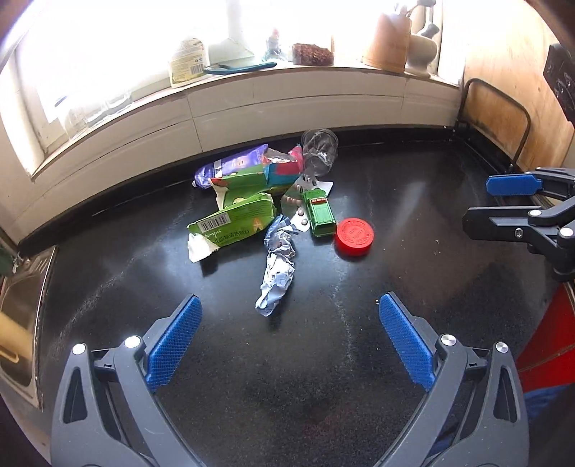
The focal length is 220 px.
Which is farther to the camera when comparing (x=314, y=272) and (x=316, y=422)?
(x=314, y=272)

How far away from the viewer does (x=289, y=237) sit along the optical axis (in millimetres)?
261

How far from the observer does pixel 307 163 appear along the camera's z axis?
344 mm

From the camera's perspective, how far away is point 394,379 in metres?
0.17

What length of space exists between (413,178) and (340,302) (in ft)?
0.95

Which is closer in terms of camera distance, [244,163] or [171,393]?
[171,393]

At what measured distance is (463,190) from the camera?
347 mm

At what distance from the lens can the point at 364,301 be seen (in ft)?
0.76

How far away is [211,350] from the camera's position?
0.20m

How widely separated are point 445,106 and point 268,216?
0.57 metres

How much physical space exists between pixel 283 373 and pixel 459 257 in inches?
11.36

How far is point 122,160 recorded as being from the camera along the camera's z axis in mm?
326

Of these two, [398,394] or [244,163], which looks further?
[244,163]

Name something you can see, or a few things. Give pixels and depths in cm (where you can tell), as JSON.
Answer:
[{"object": "crumpled blue-white paper", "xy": [277, 266], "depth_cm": 23.7}, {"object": "green carton", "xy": [234, 224], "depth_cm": 27.7}, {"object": "purple wrapper", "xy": [234, 165], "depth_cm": 35.3}, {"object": "metal rack", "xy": [495, 119]}, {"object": "green toy truck", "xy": [319, 213], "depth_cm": 28.6}, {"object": "black counter", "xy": [413, 215], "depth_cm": 30.9}]

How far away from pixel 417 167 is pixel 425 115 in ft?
0.61

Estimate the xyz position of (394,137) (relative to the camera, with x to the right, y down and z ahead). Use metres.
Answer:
(0.251, -0.227, 0.446)

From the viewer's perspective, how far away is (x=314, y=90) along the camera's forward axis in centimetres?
34.5

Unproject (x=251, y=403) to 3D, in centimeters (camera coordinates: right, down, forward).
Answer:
(-3.6, 16.9, 16.9)
